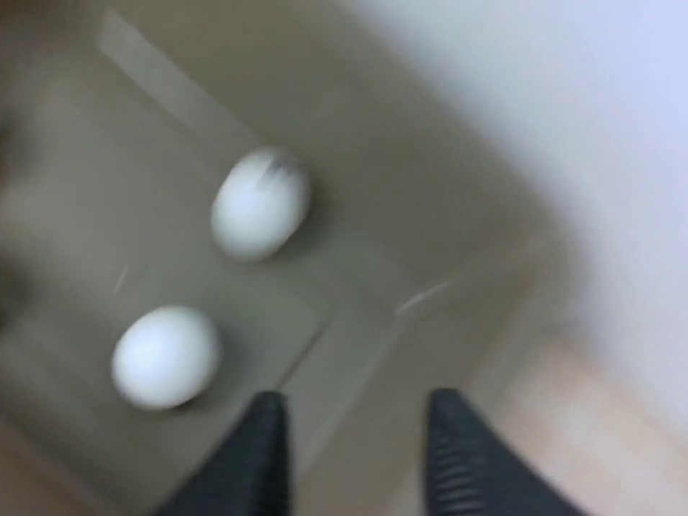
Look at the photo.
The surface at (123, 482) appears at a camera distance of 285 millimetres.
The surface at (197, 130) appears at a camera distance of 336 millimetres.
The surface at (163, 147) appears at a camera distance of 328 millimetres.
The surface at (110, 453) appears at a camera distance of 288 millimetres.
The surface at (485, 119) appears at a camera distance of 296 millimetres.
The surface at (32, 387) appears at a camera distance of 286 millimetres.
